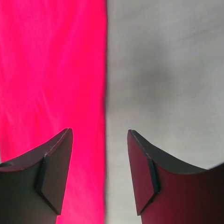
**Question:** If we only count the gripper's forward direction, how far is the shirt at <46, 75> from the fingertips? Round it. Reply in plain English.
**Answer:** The fingertips would draw even with the shirt at <46, 75> after a forward move of 4 inches.

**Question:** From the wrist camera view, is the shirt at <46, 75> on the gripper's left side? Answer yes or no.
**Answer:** yes

